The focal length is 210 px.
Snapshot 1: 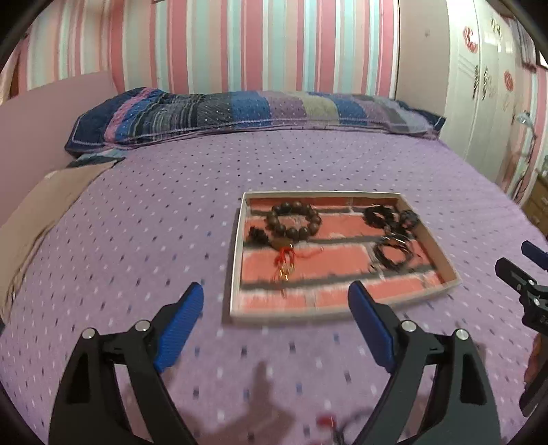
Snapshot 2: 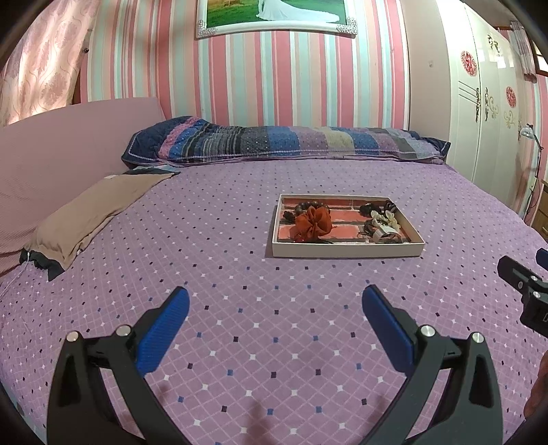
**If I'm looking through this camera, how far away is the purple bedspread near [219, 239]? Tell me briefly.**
478 millimetres.

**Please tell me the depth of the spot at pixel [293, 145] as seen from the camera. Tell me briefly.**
I'd estimate 1116 millimetres.

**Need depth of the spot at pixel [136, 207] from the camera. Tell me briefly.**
I'd estimate 656 millimetres.

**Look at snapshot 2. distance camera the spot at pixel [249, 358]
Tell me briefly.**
Its depth is about 231 millimetres.

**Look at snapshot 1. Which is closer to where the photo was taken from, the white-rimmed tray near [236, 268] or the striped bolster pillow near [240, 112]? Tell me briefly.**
The white-rimmed tray is in front.

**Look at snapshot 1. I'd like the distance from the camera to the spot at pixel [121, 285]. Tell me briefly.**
The camera is 256 millimetres from the spot at pixel [121, 285].

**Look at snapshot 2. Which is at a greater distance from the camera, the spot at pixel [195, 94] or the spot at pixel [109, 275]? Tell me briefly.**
The spot at pixel [195, 94] is the more distant one.

